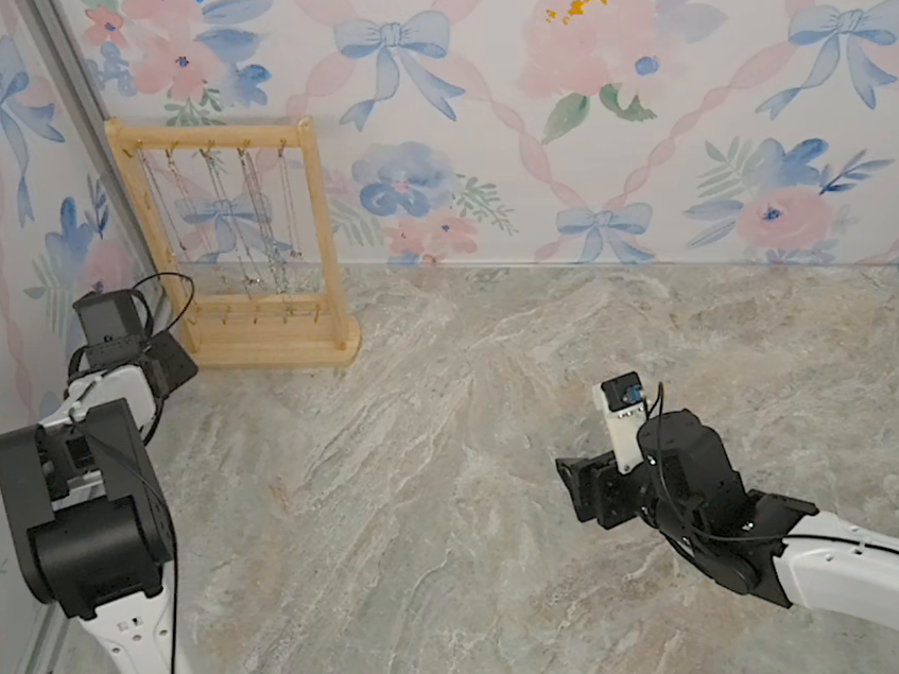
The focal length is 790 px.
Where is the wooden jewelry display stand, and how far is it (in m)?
(303, 331), 1.128 m
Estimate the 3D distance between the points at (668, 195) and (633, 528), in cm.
49.3
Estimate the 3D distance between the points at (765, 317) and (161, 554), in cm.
90.6
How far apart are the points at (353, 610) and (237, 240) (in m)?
0.624
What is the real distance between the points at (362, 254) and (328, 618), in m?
0.576
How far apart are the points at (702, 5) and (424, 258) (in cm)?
54.8
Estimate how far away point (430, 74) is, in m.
1.021
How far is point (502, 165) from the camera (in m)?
1.122
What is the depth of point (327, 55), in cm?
100.0
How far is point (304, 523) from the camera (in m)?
0.968
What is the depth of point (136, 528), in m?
0.558
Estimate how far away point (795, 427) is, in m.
1.057
